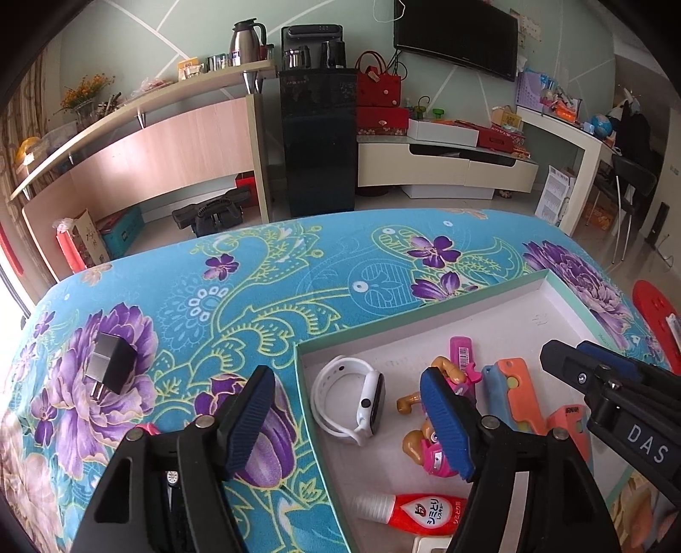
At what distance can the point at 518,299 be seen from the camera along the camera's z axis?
0.238m

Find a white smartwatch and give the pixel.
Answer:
(353, 400)

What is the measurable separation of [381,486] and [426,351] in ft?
0.364

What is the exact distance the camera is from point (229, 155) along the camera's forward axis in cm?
104.8

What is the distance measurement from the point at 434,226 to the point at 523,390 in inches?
9.50

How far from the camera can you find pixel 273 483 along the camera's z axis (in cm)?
13.5

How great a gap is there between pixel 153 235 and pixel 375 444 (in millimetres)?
1541

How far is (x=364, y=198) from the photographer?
133.6 centimetres

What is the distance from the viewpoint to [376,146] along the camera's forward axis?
1.056 metres

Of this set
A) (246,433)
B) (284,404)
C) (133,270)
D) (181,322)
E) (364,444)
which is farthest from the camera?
(133,270)

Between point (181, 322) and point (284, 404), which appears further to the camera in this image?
point (181, 322)

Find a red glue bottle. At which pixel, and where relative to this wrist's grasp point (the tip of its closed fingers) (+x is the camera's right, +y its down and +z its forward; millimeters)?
(422, 513), offset (42, 82, -27)

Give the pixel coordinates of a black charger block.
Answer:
(113, 368)

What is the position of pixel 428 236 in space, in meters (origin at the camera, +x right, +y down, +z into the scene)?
(0.104, -0.080, 0.310)

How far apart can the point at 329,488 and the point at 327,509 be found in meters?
0.027

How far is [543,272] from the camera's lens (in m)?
0.235

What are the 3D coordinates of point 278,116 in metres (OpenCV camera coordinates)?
(-0.336, -0.921, 1.047)

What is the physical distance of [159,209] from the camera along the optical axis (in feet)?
4.080

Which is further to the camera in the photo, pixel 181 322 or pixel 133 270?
pixel 133 270

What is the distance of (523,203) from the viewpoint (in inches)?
59.00
